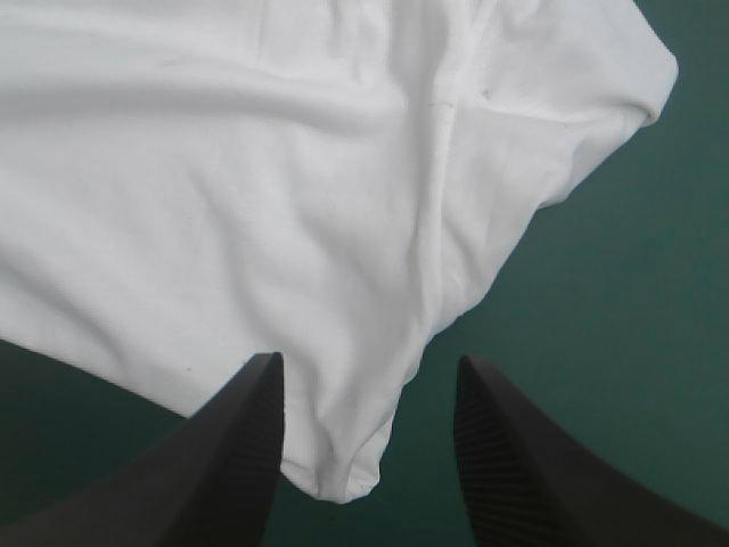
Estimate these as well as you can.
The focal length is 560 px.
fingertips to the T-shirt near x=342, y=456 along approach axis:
11.0 cm
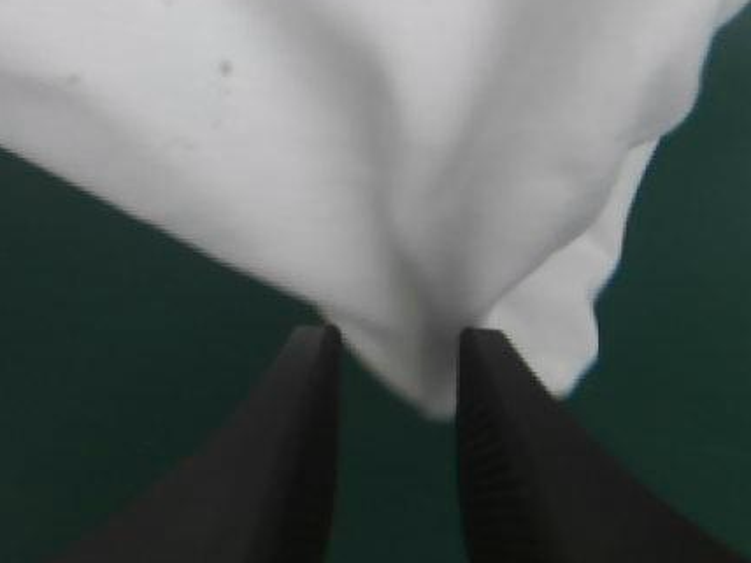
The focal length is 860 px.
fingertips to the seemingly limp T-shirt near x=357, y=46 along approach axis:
5.1 cm
